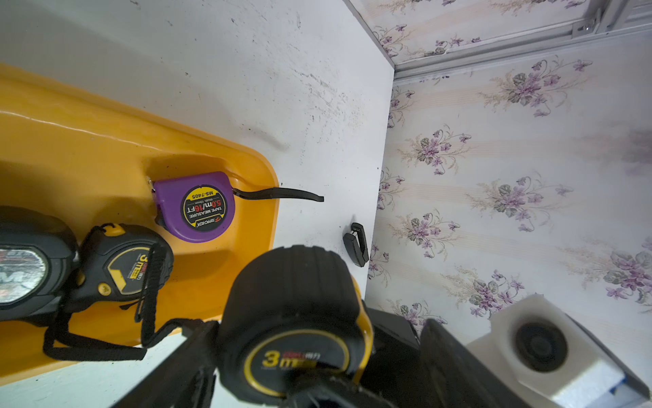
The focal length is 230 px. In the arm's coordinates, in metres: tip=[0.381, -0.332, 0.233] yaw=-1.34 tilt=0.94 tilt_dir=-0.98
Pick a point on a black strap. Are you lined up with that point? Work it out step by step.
Black strap: pixel (272, 193)
Spot straight below the gripper: (162, 236)
Gap right in the image: about 0.102 m
Gap up in the image: about 0.028 m
Image right, in the arm's axes = (cos(yaw), sin(yaw)) = (cos(-1.34), sin(-1.34)) = (0.229, -0.973)
Image up, in the arm's axes = (-sin(yaw), cos(yaw)) = (0.973, 0.229)
Move = gap right * image right + gap up * image up = 0.102 * (0.229, -0.973) + 0.028 * (0.973, 0.229) = (0.051, -0.093) m
Goal = tip + move = (0.381, -0.332) + (0.051, -0.093) = (0.432, -0.425) m
Length of the move = sqrt(0.051^2 + (-0.093)^2) = 0.106 m
Lined up (within 0.02 m)? 0.106 >= 0.02, so no
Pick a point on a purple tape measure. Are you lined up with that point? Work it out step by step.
Purple tape measure: pixel (195, 201)
Spot straight below the gripper: (162, 236)
Gap right in the image: about 0.032 m
Gap up in the image: about 0.025 m
Image right, in the arm's axes = (cos(yaw), sin(yaw)) = (cos(-1.34), sin(-1.34)) = (0.229, -0.973)
Image up, in the arm's axes = (-sin(yaw), cos(yaw)) = (0.973, 0.229)
Move = gap right * image right + gap up * image up = 0.032 * (0.229, -0.973) + 0.025 * (0.973, 0.229) = (0.032, -0.025) m
Goal = tip + move = (0.381, -0.332) + (0.032, -0.025) = (0.413, -0.357) m
Length of the move = sqrt(0.032^2 + (-0.025)^2) = 0.041 m
Lined up (within 0.02 m)? 0.041 >= 0.02, so no
